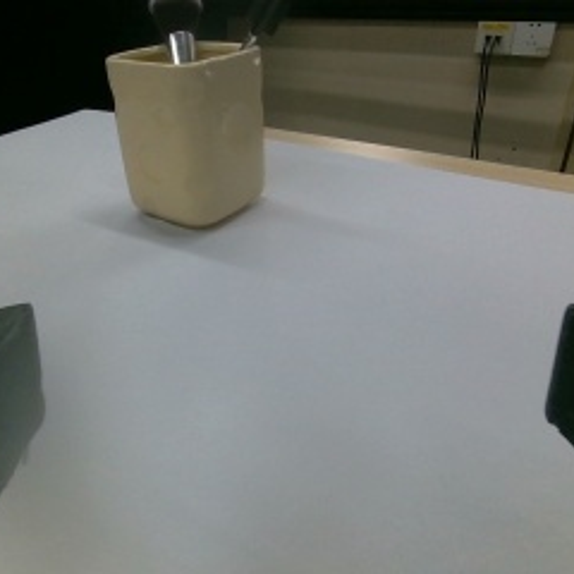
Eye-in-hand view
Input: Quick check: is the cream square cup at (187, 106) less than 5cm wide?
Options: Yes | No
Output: No
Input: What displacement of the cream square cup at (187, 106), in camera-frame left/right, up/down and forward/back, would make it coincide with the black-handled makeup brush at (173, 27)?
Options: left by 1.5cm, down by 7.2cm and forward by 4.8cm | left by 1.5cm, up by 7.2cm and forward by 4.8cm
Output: left by 1.5cm, up by 7.2cm and forward by 4.8cm
